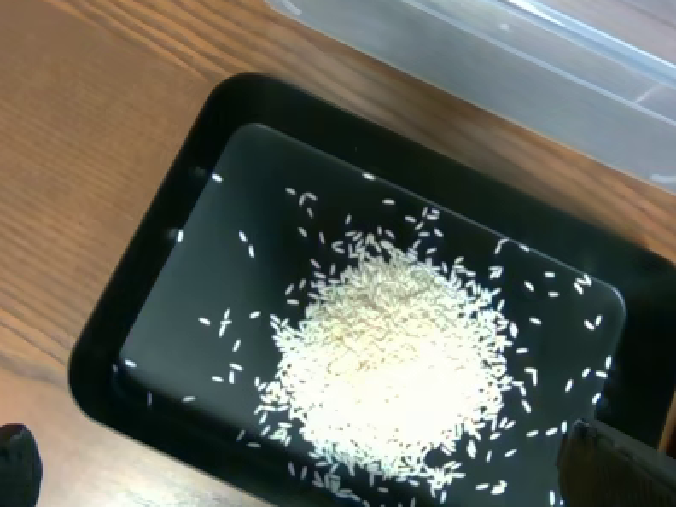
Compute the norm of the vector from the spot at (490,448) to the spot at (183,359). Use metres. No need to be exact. 0.17m
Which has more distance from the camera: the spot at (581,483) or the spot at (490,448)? The spot at (490,448)
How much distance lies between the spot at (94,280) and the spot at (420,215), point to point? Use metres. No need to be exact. 0.18m
